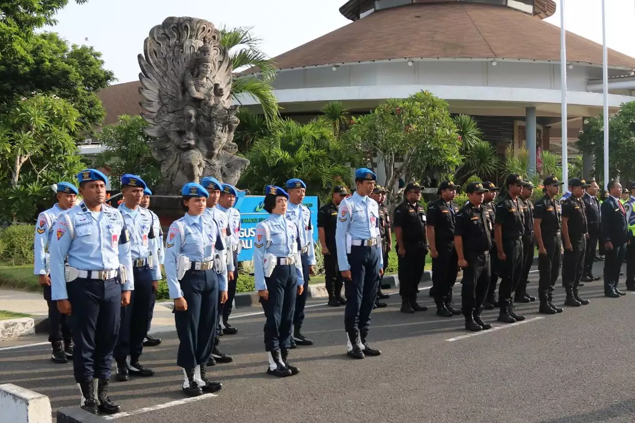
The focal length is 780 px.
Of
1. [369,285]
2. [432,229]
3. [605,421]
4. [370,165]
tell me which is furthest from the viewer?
[370,165]

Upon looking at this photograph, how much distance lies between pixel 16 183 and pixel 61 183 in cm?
1203

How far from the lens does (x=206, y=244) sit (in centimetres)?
667

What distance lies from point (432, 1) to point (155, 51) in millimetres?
22558

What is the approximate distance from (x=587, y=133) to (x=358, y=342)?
73.9 feet

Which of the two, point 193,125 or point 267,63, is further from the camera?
point 267,63

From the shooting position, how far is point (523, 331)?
8976 mm

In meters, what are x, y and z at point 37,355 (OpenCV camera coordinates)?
(-2.94, 1.52, 8.56)

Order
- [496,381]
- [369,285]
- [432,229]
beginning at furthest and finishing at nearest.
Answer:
1. [432,229]
2. [369,285]
3. [496,381]

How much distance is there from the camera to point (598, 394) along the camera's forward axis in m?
6.09

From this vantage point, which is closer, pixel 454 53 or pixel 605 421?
pixel 605 421

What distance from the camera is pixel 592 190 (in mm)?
12558

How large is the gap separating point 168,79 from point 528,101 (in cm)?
1715

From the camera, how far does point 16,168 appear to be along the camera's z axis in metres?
18.6

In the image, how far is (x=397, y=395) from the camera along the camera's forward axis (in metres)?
6.31

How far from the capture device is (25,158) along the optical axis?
18782mm

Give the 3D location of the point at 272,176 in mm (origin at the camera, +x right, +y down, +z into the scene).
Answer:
(-1083, -848, 18950)

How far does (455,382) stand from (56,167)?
14.3 metres

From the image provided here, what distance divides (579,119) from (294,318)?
1345 inches

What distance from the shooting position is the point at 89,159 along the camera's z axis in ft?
85.0

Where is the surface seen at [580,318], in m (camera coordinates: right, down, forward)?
(3.36, 1.37, 9.72)

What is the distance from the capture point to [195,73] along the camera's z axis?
45.7 ft
